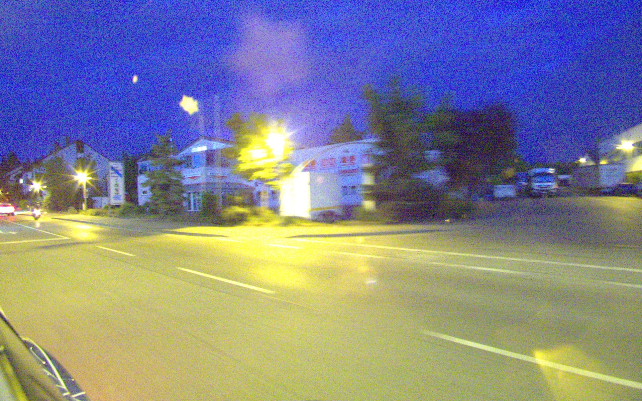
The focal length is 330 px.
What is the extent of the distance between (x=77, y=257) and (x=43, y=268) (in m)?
1.58

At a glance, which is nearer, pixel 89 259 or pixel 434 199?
pixel 89 259

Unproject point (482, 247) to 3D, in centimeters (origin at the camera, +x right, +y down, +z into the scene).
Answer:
(463, 129, 927)

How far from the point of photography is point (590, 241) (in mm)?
9686

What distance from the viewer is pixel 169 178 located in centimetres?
2278

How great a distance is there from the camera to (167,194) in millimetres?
23057

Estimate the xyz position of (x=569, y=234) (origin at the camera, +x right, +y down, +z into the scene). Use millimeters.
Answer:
(8480, 1142, 11136)

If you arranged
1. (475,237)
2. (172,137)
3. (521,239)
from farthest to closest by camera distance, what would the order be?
(172,137) > (475,237) > (521,239)

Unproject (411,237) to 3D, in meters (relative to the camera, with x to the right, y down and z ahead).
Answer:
(3.35, 1.30, 11.68)

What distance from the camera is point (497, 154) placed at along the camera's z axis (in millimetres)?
20092

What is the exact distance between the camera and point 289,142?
59.6 feet

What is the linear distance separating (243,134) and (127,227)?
32.7ft

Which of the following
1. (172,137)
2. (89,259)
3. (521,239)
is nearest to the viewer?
(89,259)

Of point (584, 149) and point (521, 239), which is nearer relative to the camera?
point (521, 239)

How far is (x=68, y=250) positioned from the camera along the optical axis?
34.5 feet

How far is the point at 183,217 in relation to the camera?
21.1m

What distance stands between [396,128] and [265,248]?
806cm

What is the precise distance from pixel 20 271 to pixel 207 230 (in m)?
8.41

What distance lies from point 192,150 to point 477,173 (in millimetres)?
42181

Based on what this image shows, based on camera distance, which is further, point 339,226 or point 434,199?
point 434,199

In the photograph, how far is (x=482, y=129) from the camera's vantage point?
19.2 m

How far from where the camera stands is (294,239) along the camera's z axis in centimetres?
1252

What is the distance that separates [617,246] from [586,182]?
52.0 metres
